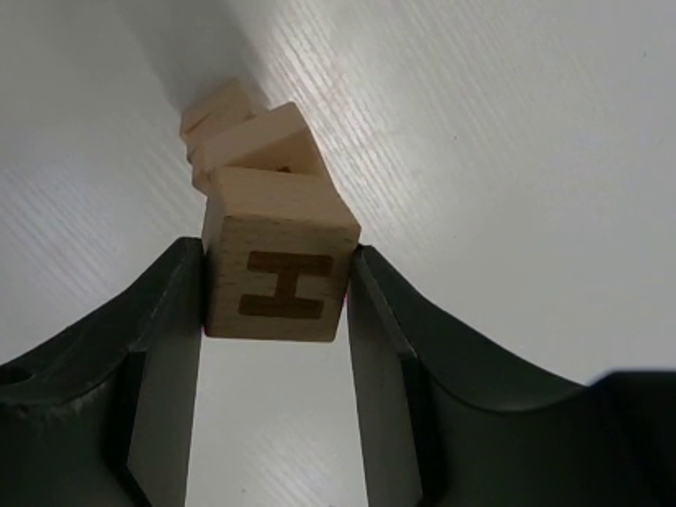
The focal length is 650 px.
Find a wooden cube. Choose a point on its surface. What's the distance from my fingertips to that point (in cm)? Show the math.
Where the fingertips would meet: at (271, 255), depth ≈ 14.9 cm
Wooden cube: at (280, 231), depth ≈ 13.1 cm
Forward = object depth - fingertip depth = 13.1 - 14.9 = -1.8 cm
Right of the fingertips ≈ 0.2 cm
Down from the fingertips ≈ -0.7 cm
Distance = √(forward² + right² + down²) = √((-1.8)² + 0.2² + (-0.7)²) = 1.9 cm
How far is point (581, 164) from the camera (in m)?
0.31
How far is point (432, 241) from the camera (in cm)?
31.6
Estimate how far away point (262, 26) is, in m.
0.27
